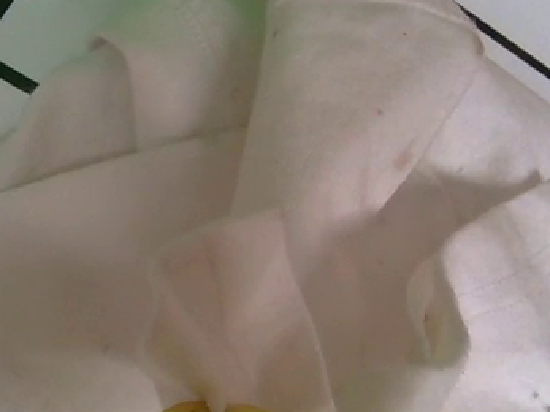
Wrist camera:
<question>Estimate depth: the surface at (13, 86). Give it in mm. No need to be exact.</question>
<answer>The surface at (13, 86) sits about 150 mm away.</answer>
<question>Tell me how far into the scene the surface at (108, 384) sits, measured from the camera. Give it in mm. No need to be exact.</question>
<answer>It's roughly 137 mm from the lens.</answer>
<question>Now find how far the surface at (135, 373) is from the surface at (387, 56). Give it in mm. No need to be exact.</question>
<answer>roughly 93 mm</answer>
